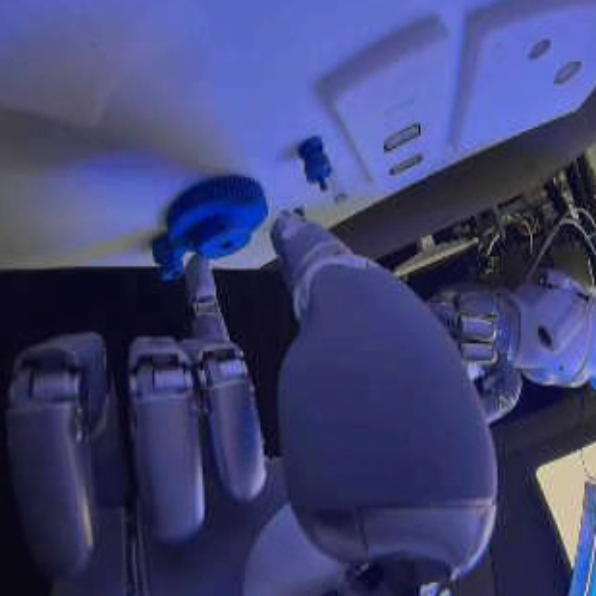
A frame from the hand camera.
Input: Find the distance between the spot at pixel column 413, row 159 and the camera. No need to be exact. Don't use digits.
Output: Sixteen centimetres
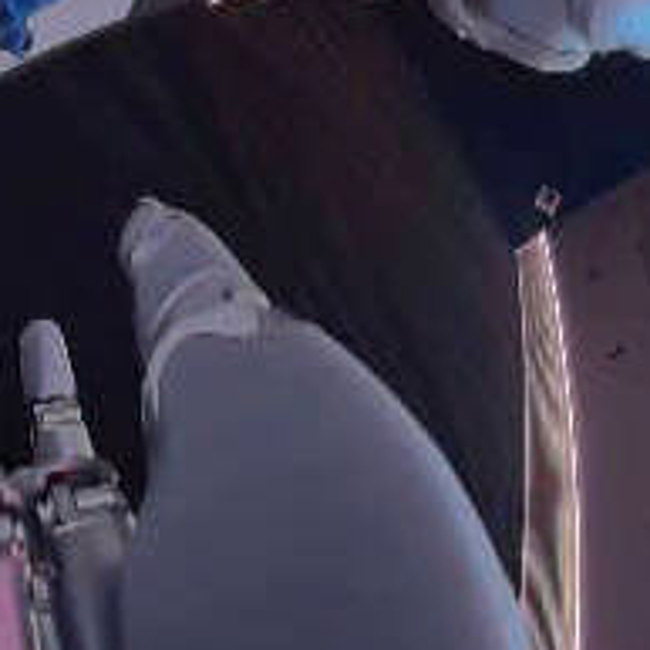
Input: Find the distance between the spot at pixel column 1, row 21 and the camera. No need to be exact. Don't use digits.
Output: Nineteen centimetres
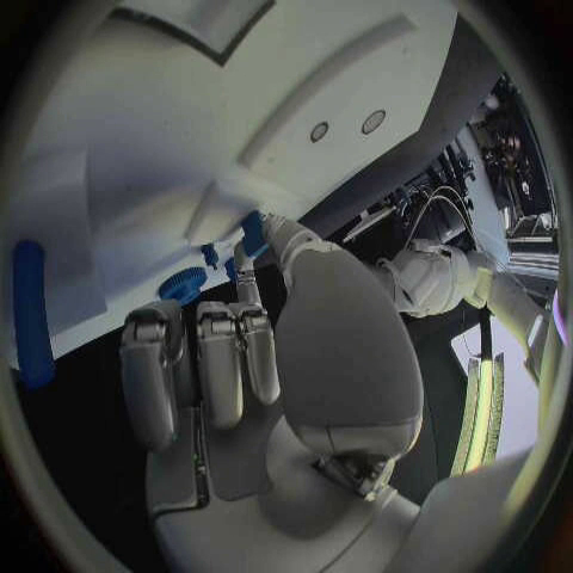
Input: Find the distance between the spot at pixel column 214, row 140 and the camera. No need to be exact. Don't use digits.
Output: Six centimetres
